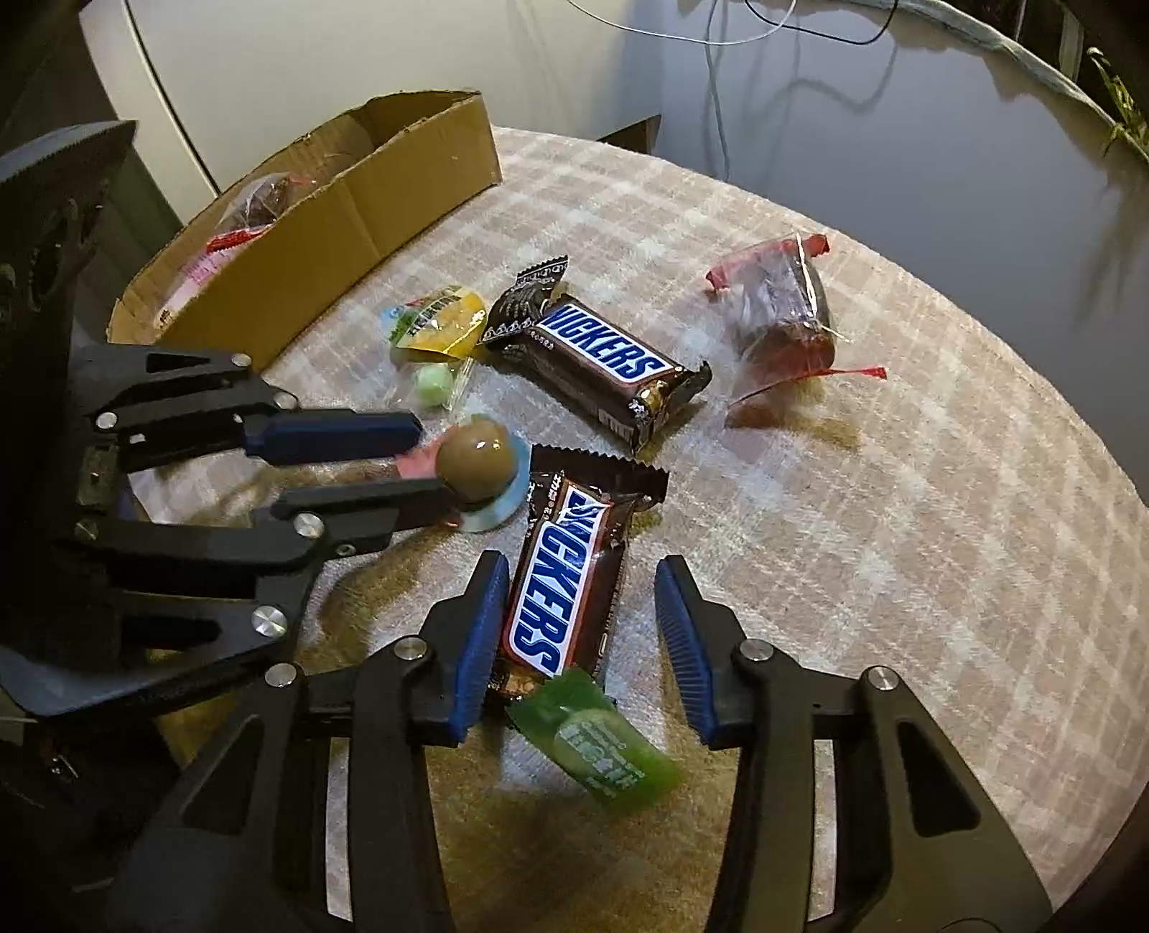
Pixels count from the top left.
What's the camera's distance to the round brown sweet at (476, 464) (centimetres)?
approx. 13 cm
1 cm of clearance, enough for the round brown sweet at (476, 464)? Yes or no?
no
please estimate depth for the green packet at (568, 717)
I need it in centimetres.
approx. 9 cm
